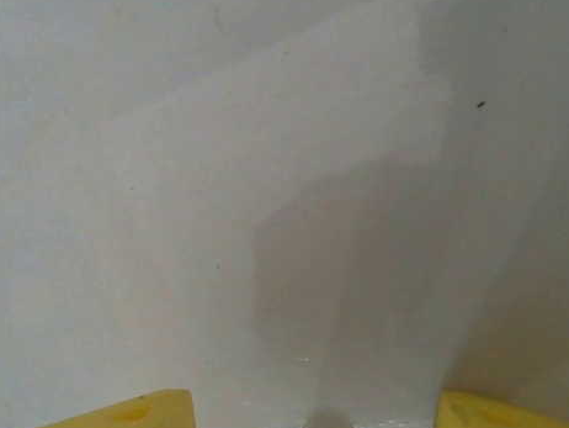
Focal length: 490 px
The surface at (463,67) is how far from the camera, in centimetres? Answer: about 7.1cm
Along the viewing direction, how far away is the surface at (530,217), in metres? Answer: about 0.073m
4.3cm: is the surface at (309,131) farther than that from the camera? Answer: yep
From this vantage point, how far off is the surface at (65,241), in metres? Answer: about 0.113m
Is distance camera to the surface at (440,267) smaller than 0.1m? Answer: yep
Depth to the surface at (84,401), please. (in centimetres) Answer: about 12.9cm
